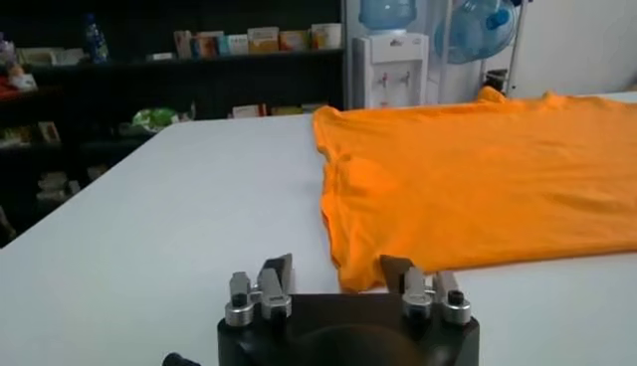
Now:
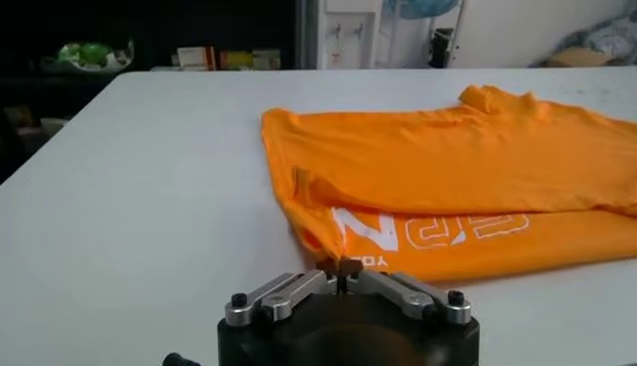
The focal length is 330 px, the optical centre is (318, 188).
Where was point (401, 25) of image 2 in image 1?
[450, 71]
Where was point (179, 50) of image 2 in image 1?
[234, 109]
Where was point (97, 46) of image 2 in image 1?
[164, 110]
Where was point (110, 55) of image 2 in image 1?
[175, 117]
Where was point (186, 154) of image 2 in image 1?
[224, 192]
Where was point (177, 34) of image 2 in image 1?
[233, 96]
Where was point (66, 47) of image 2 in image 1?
[139, 113]
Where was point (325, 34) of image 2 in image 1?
[372, 84]
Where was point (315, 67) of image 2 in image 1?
hidden
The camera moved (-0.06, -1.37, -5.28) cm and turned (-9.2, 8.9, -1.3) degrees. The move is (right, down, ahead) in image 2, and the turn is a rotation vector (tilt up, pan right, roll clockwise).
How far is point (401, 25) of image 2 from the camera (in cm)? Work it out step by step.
Same point in image 1: (450, 71)
Lens distortion: small
With the camera's turn undone = (450, 71) rotated by (9.2, -8.9, 1.3) degrees = (404, 18)
Disparity in y = 18 - 25 = -7 px, too small to triangulate
Depth by eye ≈ 184.4 cm
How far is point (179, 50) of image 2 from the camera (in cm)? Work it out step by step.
Same point in image 1: (234, 109)
Lens distortion: small
With the camera's turn undone = (234, 109) rotated by (9.2, -8.9, 1.3) degrees = (173, 41)
Disparity in y = 41 - 50 = -9 px, too small to triangulate
Depth by eye ≈ 161.7 cm
